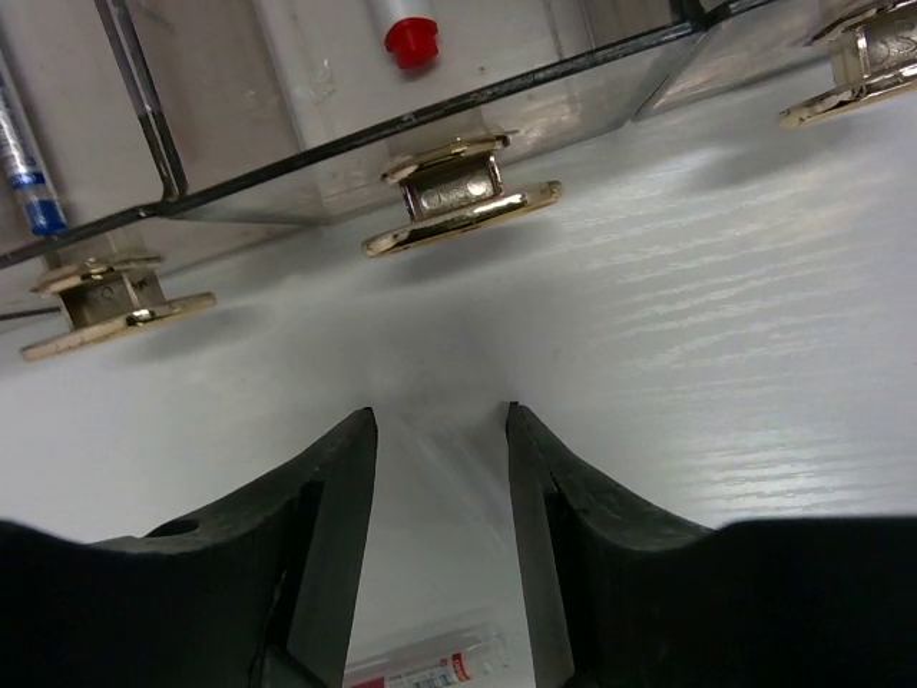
The distance separating the red cap near (411, 36) from the fingertips is four inches.
